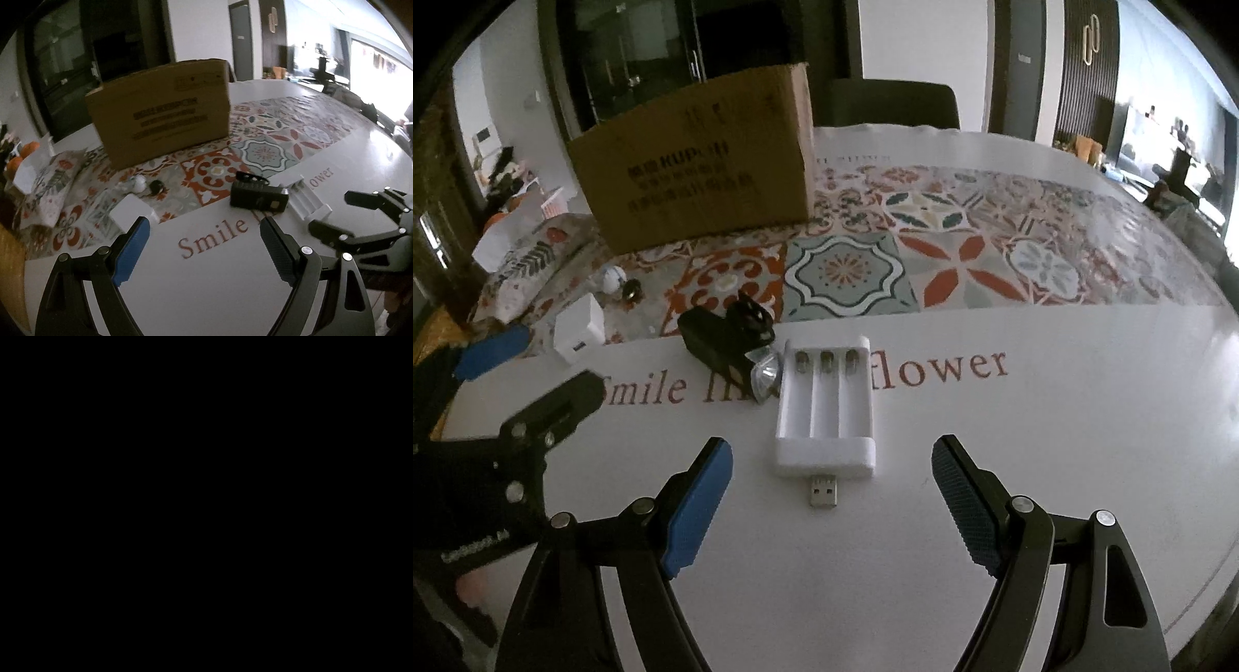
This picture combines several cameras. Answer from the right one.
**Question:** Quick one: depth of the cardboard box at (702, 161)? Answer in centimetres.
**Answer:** 21.8

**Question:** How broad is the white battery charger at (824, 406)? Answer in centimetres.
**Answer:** 4.6

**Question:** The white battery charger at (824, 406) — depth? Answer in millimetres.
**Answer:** 159

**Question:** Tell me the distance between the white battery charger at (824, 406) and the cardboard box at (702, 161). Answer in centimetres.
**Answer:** 22.6

